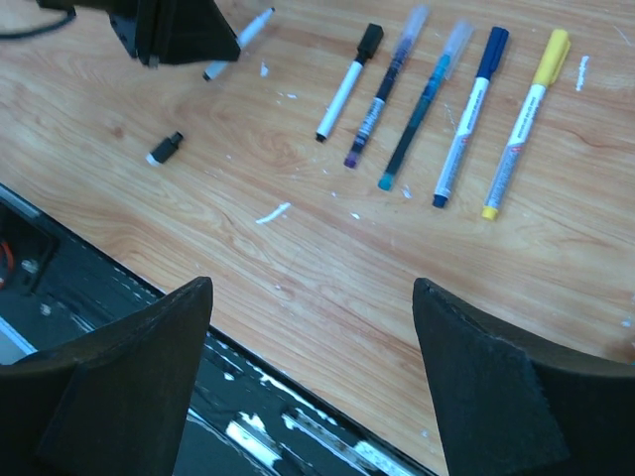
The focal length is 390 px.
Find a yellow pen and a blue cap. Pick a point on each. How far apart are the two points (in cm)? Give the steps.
Yellow pen: at (559, 45), depth ≈ 26.4 cm
Blue cap: at (499, 35), depth ≈ 27.9 cm
Offset in the image plane ≈ 3.7 cm
Depth offset = 27.9 − 26.4 = 1.5 cm
Straight-line distance = √(offset in the image plane² + depth offset²) = √(3.7² + 1.5²) = 4.0 cm
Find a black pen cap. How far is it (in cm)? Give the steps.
Pixel: (373, 35)
Edge pixels: (360, 61), (378, 25)
Size in the image = √((378 − 360)² + (61 − 25)²) = 40 px
True size ≈ 3.2 cm
Depth = focal length × true size / size in the image = 390 × 3.2 / 40 = 31.2 cm
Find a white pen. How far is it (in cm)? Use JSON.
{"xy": [261, 20], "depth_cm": 35.7}
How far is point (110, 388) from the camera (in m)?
0.076
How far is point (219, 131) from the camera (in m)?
0.361
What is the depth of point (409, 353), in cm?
27.7
